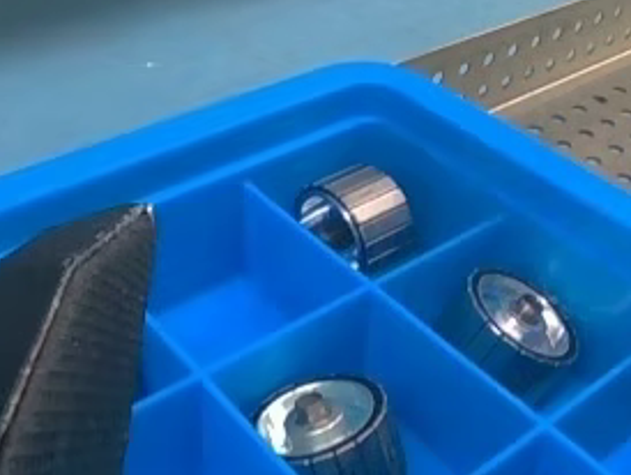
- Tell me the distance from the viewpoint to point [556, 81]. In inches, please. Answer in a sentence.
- The distance from the camera to point [556, 81] comes out to 15.4 in.
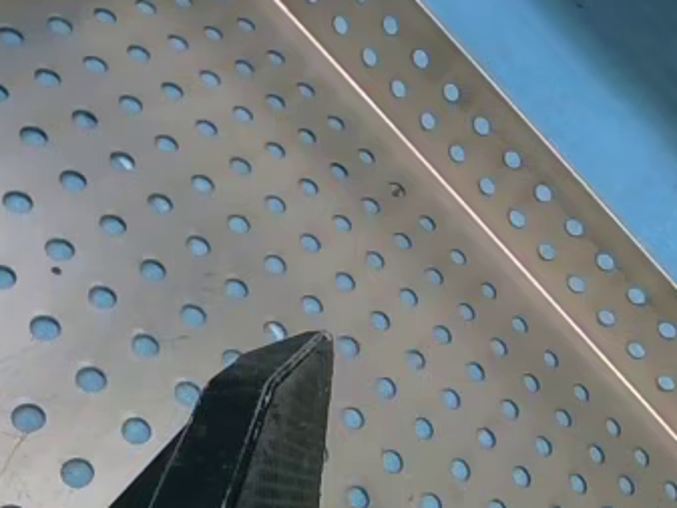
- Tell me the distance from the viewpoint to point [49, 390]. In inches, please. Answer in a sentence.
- The distance from the camera to point [49, 390] comes out to 6.7 in.
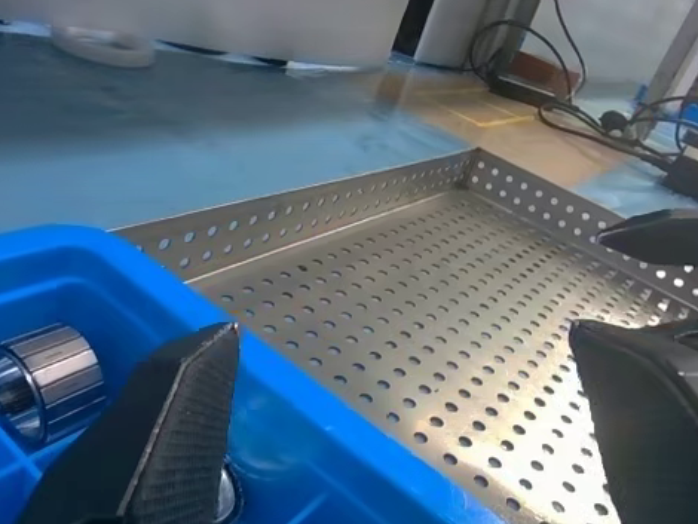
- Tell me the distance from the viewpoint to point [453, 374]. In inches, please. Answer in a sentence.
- The distance from the camera to point [453, 374] comes out to 11.5 in.
